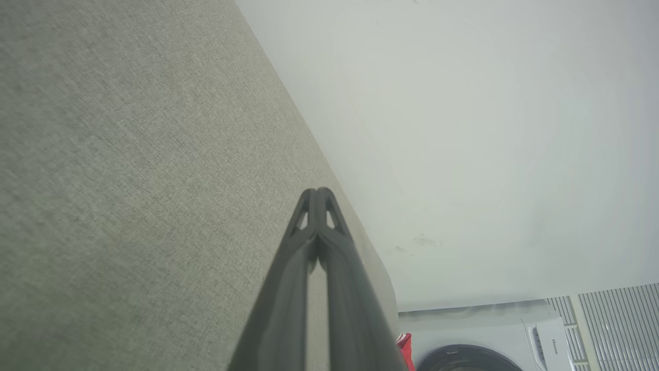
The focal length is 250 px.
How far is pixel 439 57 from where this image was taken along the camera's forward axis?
1.768ft

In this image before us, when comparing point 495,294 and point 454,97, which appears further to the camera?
point 495,294

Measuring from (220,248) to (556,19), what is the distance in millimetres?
710

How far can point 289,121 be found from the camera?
380 millimetres

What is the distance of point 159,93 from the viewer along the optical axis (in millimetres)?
184

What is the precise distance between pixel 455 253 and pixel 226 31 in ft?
3.25

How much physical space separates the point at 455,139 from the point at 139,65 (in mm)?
669

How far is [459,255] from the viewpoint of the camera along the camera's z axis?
0.94 m

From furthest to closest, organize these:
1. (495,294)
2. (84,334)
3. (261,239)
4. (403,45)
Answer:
(495,294) > (403,45) > (261,239) > (84,334)

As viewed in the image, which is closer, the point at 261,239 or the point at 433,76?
the point at 261,239

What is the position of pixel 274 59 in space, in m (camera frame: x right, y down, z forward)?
(-0.122, -0.268, 0.573)

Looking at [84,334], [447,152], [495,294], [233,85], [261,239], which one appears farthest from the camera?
[495,294]

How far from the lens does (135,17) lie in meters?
0.18

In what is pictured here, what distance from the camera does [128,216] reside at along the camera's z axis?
14.5 centimetres

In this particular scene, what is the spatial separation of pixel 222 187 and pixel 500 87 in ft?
2.08

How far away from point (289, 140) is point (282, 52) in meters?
0.31

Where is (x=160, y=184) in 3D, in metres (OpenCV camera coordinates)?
(-0.112, 0.005, 0.166)

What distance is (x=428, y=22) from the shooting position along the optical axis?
1.644ft

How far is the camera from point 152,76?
0.598 feet

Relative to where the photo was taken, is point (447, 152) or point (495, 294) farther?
point (495, 294)

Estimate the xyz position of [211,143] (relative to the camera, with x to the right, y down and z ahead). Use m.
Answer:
(-0.101, -0.029, 0.216)

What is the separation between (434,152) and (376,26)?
350mm

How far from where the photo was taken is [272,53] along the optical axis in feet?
1.85
